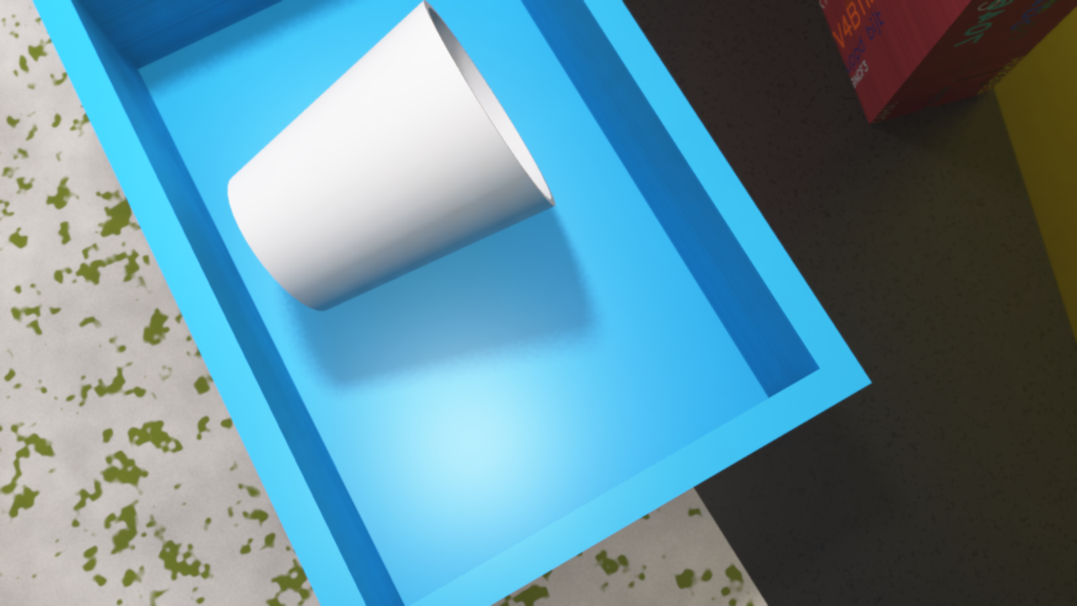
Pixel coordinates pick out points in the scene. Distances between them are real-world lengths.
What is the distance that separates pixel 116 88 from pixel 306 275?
107 millimetres

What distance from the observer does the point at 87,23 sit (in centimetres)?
36.2

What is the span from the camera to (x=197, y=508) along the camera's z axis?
37.8cm

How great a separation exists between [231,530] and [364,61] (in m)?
0.20

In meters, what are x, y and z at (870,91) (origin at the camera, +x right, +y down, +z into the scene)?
(0.151, -0.096, 0.413)

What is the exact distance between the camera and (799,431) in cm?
38.8

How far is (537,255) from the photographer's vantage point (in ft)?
1.32

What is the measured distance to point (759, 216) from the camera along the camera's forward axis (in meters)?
0.33

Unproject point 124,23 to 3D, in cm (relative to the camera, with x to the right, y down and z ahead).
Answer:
(-18.0, -12.1, 39.4)

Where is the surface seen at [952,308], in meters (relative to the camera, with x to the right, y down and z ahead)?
(0.183, 0.002, 0.401)

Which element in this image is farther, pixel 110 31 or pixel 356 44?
pixel 356 44

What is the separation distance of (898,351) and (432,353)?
0.20 m

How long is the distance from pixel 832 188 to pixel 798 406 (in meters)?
0.14

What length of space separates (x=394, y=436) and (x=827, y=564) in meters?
0.19

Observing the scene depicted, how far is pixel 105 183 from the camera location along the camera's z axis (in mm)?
414

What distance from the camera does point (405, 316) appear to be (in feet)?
1.30

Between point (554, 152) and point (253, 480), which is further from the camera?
point (554, 152)

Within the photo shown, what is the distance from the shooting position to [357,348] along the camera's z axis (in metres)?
0.39

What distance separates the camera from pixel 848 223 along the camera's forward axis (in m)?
0.41

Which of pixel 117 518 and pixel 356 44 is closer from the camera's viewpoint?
pixel 117 518

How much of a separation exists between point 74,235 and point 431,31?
0.682 ft
